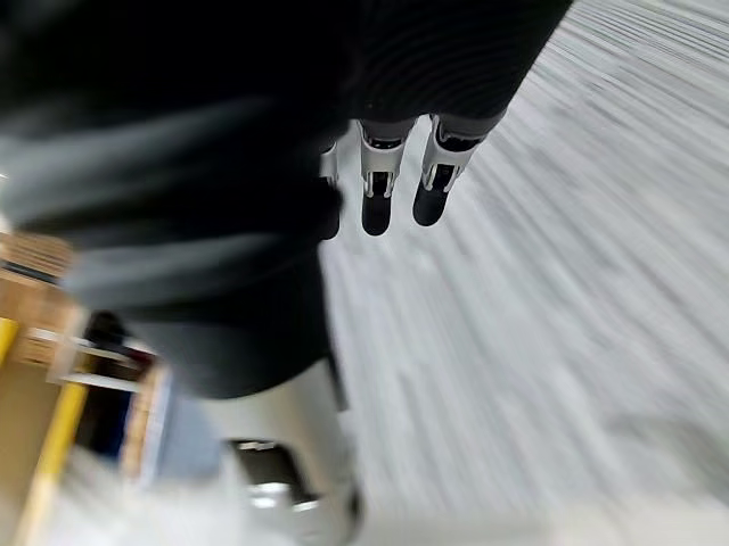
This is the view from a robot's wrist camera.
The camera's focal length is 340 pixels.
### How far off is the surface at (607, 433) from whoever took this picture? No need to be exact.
Approximately 48 cm

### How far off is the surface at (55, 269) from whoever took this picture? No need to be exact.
Approximately 129 cm

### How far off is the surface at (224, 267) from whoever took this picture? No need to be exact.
Approximately 5 cm

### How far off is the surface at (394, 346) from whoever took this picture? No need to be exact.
Approximately 86 cm

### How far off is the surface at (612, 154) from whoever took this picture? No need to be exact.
Approximately 60 cm

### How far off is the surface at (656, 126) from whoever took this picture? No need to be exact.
Approximately 55 cm

